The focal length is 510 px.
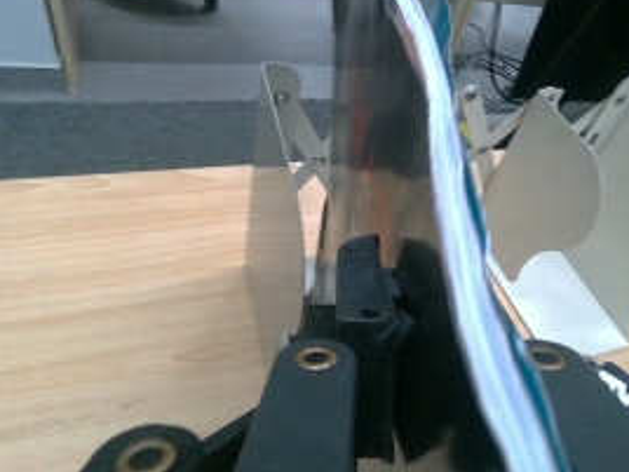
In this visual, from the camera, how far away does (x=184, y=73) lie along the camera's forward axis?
1.646m

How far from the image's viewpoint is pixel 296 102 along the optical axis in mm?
299

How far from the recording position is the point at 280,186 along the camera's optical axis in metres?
0.250

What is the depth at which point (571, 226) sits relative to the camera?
34.0 cm

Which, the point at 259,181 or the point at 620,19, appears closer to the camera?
the point at 259,181

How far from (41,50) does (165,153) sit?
16.52 inches

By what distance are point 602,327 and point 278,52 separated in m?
1.642

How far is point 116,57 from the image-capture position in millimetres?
1638

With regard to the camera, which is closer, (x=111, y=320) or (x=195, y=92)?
(x=111, y=320)

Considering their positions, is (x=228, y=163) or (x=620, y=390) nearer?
(x=620, y=390)

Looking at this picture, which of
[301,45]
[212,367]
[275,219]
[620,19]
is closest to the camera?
[275,219]

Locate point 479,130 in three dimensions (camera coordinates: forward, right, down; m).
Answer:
(0.369, 0.122, -0.078)

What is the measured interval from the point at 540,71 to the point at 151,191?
138.9 cm

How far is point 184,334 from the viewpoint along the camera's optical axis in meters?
0.351

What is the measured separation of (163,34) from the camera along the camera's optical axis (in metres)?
1.777

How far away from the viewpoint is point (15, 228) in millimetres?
386

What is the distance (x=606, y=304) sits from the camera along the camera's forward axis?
0.423 m

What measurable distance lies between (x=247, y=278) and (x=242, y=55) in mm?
1548

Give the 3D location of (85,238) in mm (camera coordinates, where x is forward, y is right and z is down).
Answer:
(391, -170, 2)

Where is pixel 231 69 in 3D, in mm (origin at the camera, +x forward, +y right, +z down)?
(1710, -271, -548)

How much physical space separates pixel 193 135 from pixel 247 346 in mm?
1204

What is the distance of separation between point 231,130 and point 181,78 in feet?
0.917

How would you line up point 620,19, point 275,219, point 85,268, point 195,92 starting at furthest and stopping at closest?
point 195,92
point 620,19
point 85,268
point 275,219
